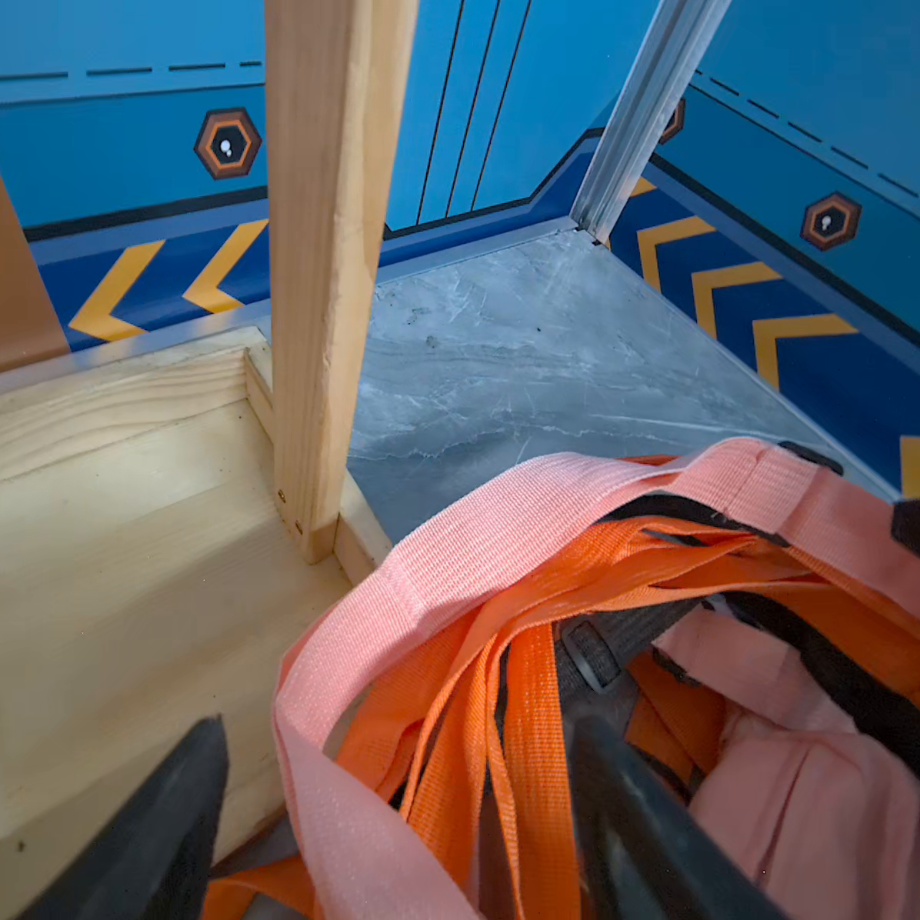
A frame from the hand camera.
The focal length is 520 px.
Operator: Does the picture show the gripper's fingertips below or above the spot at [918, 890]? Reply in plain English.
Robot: In the picture, the gripper's fingertips are above the spot at [918, 890].
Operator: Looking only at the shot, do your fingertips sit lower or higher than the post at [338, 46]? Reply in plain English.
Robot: The fingertips are lower in the shot.
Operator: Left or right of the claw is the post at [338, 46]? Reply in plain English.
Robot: Going by the photo, left.
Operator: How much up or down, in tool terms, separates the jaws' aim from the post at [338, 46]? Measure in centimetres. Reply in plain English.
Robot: 11.1 cm up relative to the gripper axis.
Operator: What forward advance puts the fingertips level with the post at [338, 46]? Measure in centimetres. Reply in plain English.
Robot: Estimated 7.5 cm.
